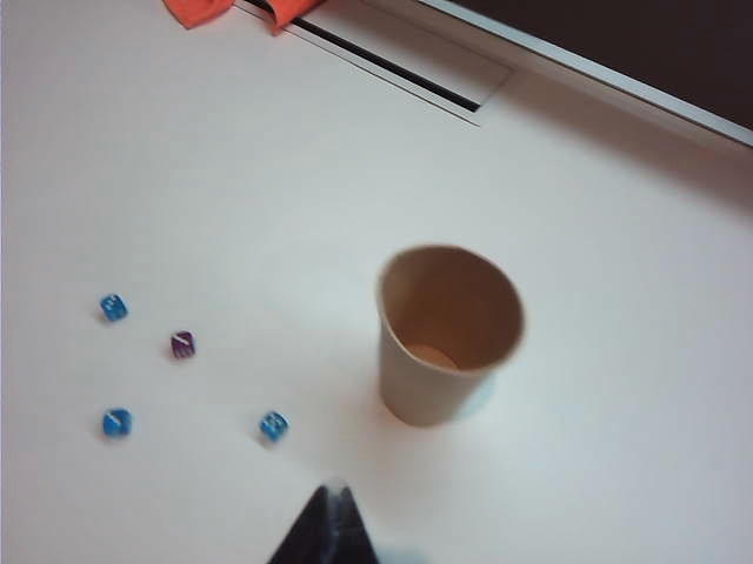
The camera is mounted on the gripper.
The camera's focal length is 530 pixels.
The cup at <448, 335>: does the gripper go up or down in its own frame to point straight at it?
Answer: down
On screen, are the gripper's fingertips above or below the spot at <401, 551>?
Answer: above
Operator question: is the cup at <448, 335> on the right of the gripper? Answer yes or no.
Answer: yes
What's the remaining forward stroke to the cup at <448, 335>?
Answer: approximately 20.2 centimetres
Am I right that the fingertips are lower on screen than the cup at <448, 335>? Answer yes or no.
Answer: yes
